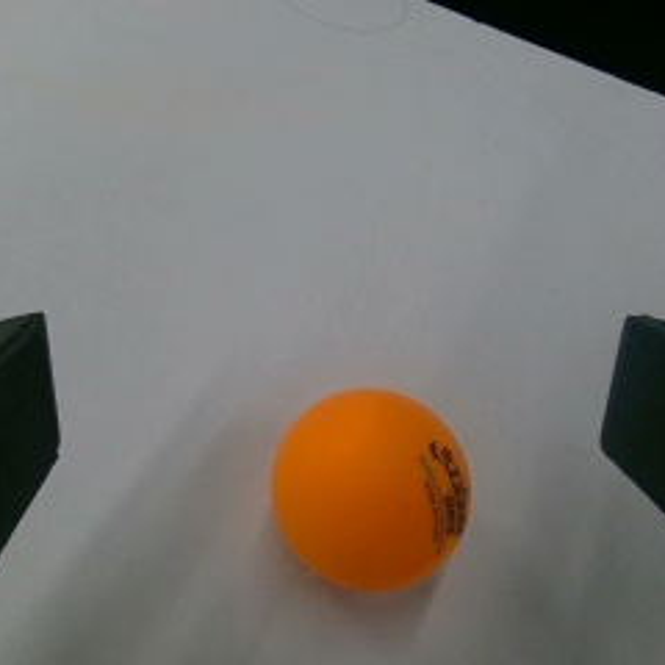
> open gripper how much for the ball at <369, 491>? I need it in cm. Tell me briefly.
Somewhere near 3.7 centimetres.
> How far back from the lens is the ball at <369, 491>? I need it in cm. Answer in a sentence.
I'd say 10.7 centimetres.
